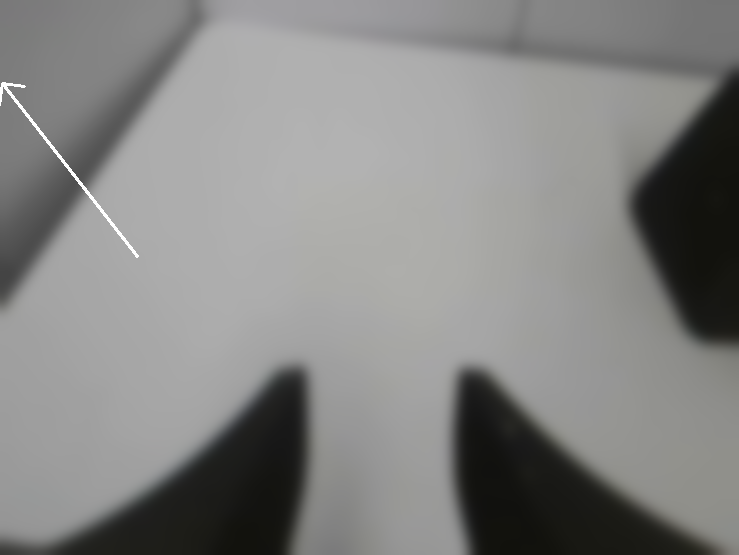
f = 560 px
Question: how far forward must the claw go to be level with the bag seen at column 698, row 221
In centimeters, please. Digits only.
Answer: 29.2

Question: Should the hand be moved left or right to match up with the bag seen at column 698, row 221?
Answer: right

